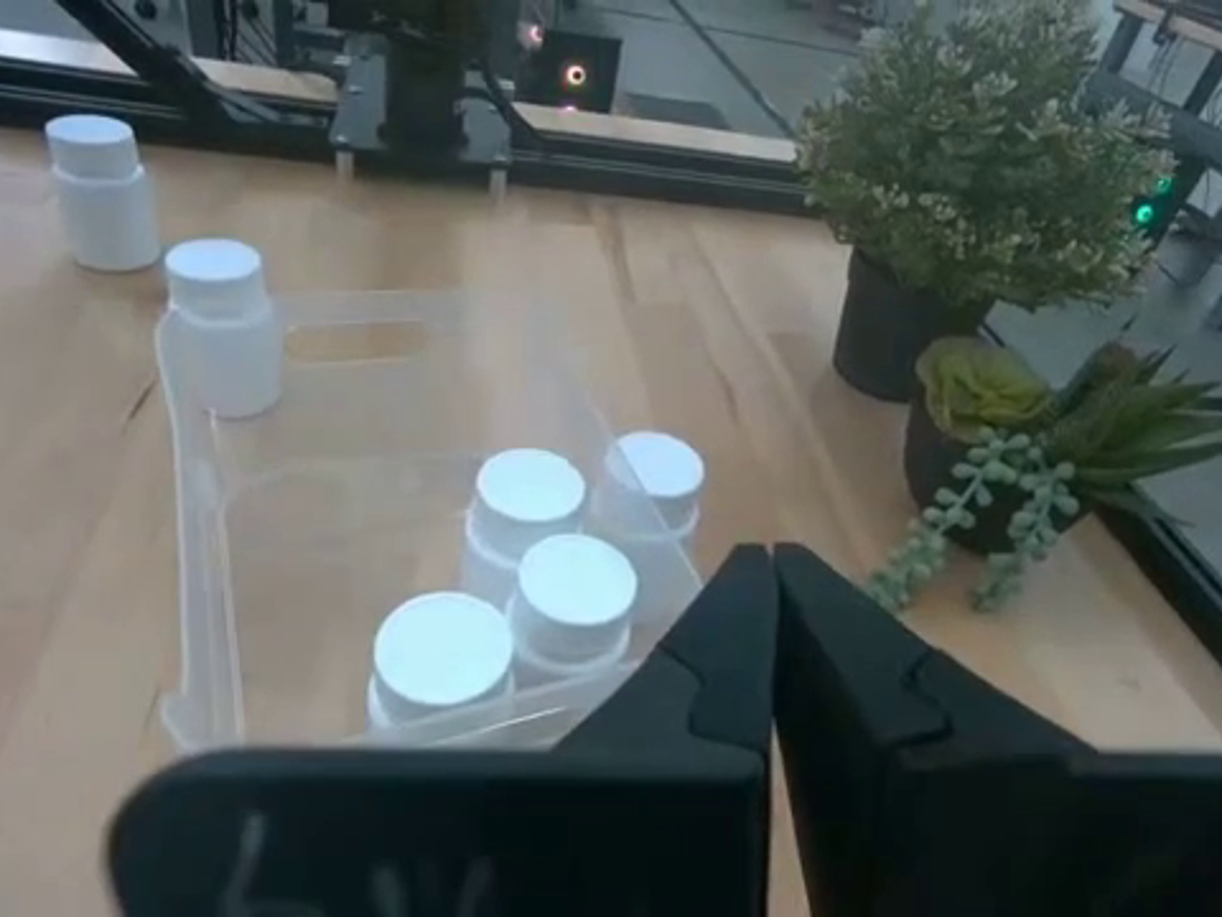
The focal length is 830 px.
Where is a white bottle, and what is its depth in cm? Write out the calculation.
Pixel: (98, 174)
Endpoints: (88, 116), (119, 271)
Apparent span = √((119 − 88)² + (271 − 116)²) = 158 px
True span ≈ 7.7 cm
Depth = focal length × true span ÷ apparent span = 830 × 7.7 ÷ 158 = 40.4 cm
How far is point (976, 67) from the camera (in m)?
0.375
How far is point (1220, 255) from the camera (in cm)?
352.6
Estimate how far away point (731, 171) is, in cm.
71.0
